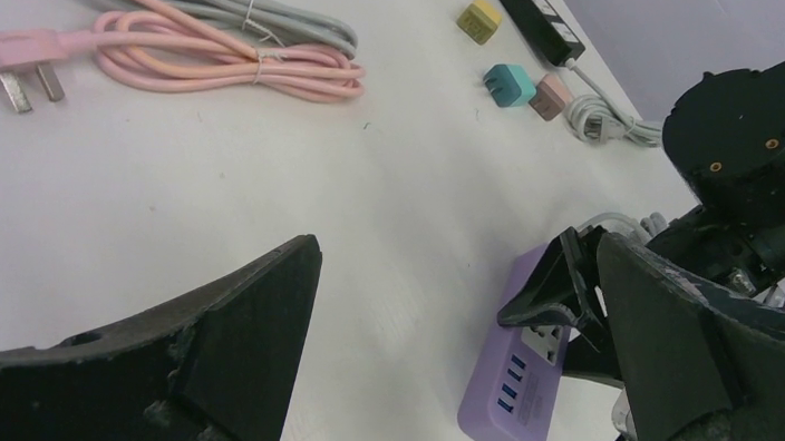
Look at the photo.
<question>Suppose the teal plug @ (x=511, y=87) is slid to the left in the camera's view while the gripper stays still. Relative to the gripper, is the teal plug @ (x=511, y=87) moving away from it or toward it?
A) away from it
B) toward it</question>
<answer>B)</answer>
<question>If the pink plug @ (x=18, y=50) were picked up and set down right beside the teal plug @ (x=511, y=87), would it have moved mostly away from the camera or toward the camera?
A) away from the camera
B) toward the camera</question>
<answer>A)</answer>
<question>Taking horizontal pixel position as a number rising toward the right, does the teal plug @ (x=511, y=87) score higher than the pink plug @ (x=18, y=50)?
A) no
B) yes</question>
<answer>B)</answer>
